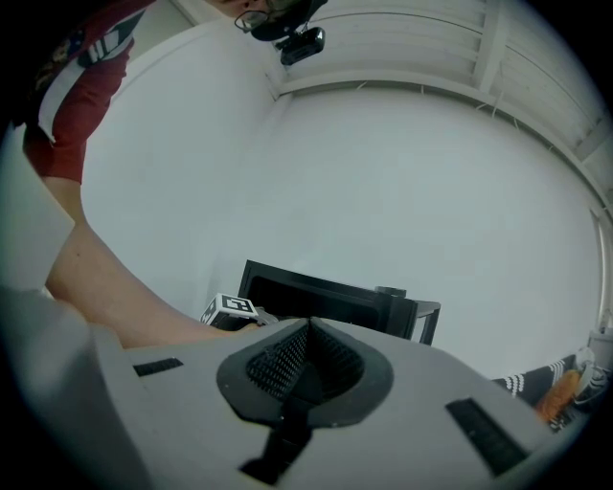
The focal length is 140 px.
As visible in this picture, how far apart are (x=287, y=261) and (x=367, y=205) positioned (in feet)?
1.75

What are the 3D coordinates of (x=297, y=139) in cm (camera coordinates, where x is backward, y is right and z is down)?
(-98.8, -7.9, -83.5)

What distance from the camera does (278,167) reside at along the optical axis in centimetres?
95.9

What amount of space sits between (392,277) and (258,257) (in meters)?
0.73

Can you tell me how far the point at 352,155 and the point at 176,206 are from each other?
3.719ft

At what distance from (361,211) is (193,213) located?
99.9cm

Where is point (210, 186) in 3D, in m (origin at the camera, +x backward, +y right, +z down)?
(-0.834, -0.660, -0.400)

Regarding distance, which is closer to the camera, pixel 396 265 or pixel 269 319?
pixel 269 319

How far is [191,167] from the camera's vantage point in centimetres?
69.5

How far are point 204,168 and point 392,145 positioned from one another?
1265 millimetres

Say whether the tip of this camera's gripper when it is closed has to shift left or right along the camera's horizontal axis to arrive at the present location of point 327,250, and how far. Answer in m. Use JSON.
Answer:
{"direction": "right", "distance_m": 0.109}

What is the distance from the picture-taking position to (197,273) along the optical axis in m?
0.79

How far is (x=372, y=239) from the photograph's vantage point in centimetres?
69.1

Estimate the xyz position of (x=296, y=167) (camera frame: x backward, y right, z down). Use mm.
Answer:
(-919, -75, -536)

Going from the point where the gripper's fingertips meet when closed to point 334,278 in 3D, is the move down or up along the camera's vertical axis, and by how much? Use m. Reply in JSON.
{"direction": "down", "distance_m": 0.112}

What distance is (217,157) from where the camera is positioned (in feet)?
2.77

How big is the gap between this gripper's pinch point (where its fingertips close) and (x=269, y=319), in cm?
13.9

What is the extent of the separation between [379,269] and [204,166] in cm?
122.8

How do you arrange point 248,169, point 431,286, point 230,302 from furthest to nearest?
point 248,169 > point 431,286 > point 230,302

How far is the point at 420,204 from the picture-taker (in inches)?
25.73

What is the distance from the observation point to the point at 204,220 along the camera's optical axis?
0.82 metres

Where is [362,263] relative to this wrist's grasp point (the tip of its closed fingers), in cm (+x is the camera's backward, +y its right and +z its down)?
(-57.2, 27.7, 3.9)

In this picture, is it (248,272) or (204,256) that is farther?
(204,256)

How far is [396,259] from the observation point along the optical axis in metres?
0.64

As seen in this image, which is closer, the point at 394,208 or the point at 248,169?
the point at 394,208

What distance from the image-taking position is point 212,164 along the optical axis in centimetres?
81.9

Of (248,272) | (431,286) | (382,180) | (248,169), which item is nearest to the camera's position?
(248,272)
